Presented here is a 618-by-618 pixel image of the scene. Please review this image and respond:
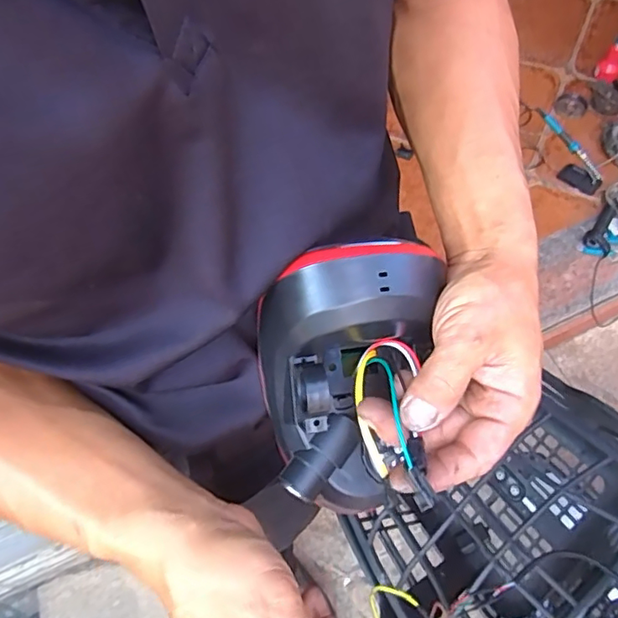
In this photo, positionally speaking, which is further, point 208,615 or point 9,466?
point 9,466

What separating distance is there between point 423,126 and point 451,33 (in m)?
0.058

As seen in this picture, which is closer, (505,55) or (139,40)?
(139,40)

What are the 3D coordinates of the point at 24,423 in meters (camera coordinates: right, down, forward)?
(-0.149, 0.058, 0.315)

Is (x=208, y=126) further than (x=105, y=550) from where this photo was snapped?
No

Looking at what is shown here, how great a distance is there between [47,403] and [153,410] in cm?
5.7

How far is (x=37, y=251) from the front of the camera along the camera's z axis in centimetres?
20.2

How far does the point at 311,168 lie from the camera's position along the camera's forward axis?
0.913 ft

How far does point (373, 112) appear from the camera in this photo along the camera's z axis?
0.945ft

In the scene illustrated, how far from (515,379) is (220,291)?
0.153m

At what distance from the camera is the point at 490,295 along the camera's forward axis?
0.886ft

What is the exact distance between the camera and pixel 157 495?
0.300 metres

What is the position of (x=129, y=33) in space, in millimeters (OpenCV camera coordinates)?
(-58, -91, 177)

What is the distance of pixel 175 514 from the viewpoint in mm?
292

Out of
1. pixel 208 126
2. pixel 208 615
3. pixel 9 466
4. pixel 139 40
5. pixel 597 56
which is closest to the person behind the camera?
pixel 139 40

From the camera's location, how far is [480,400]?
281mm

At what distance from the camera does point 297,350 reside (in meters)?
0.302

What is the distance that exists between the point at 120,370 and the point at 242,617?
0.439 ft

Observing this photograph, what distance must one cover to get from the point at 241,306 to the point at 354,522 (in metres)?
0.393

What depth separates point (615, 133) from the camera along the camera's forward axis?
1.304 meters

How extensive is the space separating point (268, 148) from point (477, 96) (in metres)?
0.139

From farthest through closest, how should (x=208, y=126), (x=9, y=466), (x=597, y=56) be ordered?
(x=597, y=56) > (x=9, y=466) > (x=208, y=126)

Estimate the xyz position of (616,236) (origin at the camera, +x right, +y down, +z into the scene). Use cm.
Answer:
(74.0, -17.7, 123.7)
